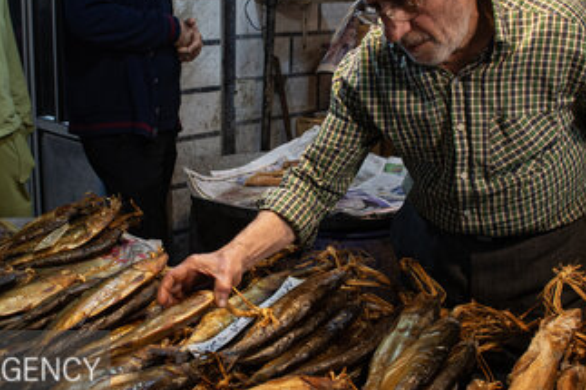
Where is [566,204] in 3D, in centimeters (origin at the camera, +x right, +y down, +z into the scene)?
(87, 3, 250)

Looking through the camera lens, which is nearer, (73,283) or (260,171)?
(73,283)

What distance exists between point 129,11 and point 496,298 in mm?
2266

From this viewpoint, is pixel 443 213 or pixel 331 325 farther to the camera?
pixel 443 213

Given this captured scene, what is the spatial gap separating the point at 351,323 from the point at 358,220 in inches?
57.8

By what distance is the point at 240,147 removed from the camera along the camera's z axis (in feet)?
19.1

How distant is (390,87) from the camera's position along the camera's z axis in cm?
237

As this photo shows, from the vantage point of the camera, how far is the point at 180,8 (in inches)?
198

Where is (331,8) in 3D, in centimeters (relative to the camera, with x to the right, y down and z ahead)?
(31, -154, 634)

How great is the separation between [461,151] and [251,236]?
69cm

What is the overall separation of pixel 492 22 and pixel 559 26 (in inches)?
7.4

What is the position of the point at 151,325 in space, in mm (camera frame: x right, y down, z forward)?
(-388, 356, 2129)

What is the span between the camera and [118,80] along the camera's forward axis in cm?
393

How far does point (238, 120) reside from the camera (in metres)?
5.75

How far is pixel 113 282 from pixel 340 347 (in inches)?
27.4

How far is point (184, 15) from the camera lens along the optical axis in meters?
5.05

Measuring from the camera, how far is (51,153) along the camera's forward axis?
586 centimetres

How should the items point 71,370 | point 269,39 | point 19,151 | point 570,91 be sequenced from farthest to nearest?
1. point 269,39
2. point 19,151
3. point 570,91
4. point 71,370

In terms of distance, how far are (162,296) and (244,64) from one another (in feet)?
12.0

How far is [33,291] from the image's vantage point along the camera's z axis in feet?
7.60

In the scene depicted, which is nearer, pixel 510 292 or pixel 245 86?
pixel 510 292

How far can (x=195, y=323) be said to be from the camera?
86.1 inches

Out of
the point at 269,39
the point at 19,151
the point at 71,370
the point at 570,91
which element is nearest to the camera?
the point at 71,370
